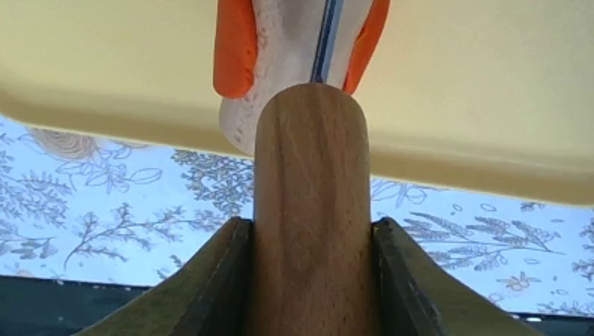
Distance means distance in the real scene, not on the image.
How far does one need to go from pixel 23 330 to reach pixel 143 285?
0.439 ft

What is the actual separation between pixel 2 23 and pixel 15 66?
0.89 inches

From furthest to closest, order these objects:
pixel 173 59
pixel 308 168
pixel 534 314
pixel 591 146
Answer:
pixel 534 314 > pixel 173 59 > pixel 591 146 > pixel 308 168

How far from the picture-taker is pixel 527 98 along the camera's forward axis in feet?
0.790

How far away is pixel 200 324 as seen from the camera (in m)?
0.089

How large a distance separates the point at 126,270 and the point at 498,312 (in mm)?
323

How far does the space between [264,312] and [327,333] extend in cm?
1.3

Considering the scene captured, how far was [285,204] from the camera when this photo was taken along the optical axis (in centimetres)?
13.5

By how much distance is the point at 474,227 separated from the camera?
290 mm

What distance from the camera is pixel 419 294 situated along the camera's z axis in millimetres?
97

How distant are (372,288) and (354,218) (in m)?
0.017

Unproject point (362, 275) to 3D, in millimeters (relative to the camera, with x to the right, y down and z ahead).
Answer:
(13, 20, 124)

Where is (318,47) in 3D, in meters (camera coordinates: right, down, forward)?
(0.006, -0.033, 0.179)

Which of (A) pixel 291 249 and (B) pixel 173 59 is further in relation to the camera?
(B) pixel 173 59

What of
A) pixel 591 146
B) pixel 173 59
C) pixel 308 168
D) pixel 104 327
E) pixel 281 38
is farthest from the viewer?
pixel 173 59

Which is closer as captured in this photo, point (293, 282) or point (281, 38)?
point (293, 282)

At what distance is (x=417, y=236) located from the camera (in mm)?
303

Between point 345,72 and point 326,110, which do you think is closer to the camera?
point 326,110

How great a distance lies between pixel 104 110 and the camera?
30.6 centimetres

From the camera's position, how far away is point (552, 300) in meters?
0.305

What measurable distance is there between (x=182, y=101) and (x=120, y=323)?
0.208m

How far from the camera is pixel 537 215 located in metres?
0.276

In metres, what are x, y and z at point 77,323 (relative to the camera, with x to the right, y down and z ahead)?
(-0.145, 0.103, 0.436)
